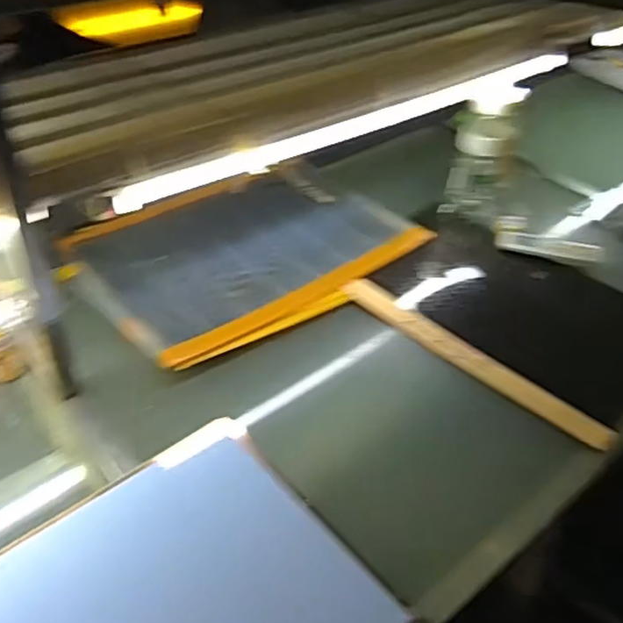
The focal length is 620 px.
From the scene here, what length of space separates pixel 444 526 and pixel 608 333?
50.5cm

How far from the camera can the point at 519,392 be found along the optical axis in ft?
2.874

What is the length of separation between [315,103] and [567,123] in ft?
4.719

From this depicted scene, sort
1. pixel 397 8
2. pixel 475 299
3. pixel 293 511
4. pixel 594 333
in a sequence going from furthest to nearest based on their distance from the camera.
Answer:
pixel 397 8, pixel 475 299, pixel 594 333, pixel 293 511

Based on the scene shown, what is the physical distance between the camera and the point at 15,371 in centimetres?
84.1

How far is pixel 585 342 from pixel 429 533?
0.519m

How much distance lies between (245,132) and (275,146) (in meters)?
0.044

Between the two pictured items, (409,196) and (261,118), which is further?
(409,196)

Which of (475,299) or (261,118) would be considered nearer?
(261,118)

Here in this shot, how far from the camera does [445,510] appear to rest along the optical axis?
745 mm

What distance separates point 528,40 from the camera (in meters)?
1.212

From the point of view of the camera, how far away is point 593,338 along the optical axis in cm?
107.1

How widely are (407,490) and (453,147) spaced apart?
0.792 metres

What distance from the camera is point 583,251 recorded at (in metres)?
1.146

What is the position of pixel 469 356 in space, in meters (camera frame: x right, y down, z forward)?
(0.228, 0.067, 0.924)

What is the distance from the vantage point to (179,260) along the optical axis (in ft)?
3.544

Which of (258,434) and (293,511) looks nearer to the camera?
(293,511)

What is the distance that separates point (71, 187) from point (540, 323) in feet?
2.716

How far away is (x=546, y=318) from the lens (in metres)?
1.124

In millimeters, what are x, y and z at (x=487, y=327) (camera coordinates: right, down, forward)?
(323, 31, 1182)

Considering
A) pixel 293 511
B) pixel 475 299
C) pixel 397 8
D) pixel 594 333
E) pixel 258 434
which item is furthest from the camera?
pixel 397 8

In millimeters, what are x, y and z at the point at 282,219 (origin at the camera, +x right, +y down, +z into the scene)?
(-57, -172, 1175)

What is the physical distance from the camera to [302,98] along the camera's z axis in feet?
2.861
